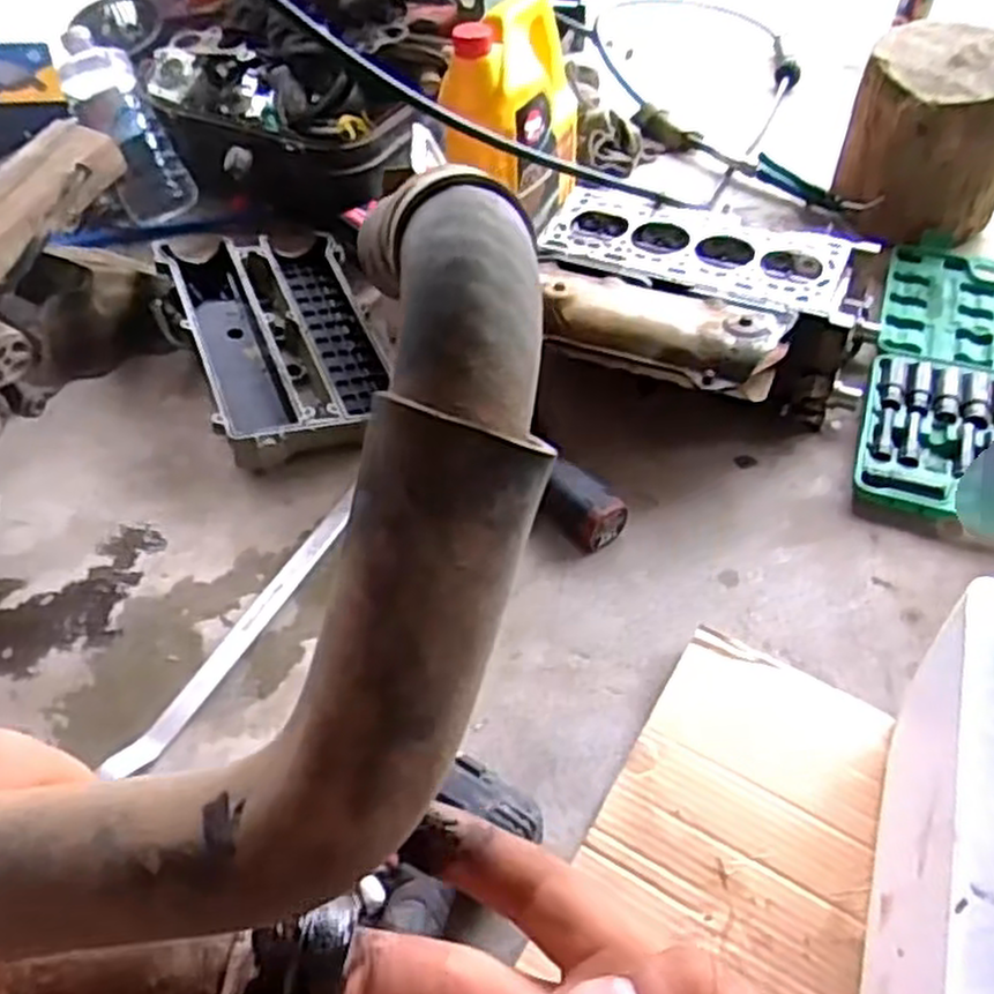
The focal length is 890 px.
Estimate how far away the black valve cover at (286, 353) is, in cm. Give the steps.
Opposite edges: (191, 238), (269, 469)
True size ~ 28.9 cm
Size in pixels = sqrt((269 - 191)**2 + (469 - 238)**2) = 244 px
Distance from the camera = focal length * true size / size in pixels = 890 * 28.9 / 244 = 105.4 cm
